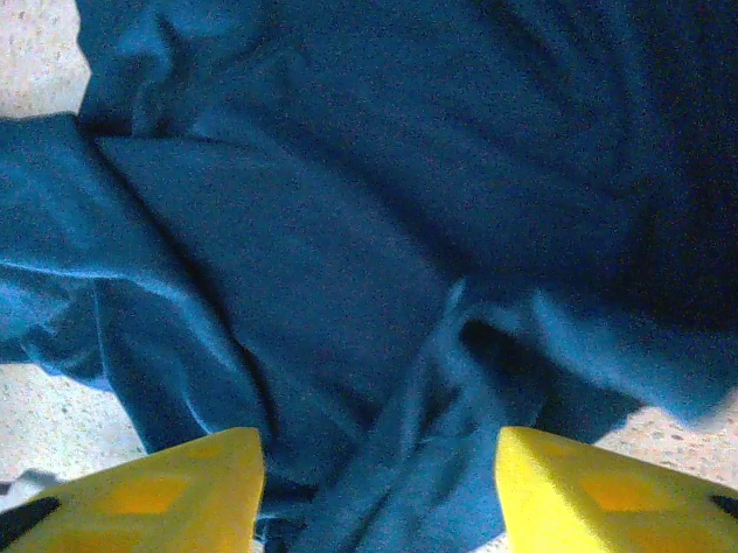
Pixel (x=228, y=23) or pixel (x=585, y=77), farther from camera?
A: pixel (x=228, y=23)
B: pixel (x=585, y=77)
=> A
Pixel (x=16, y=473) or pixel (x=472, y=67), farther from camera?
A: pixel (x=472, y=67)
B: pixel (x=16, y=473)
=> B
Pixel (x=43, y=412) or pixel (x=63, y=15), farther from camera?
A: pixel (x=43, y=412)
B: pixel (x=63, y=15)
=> A
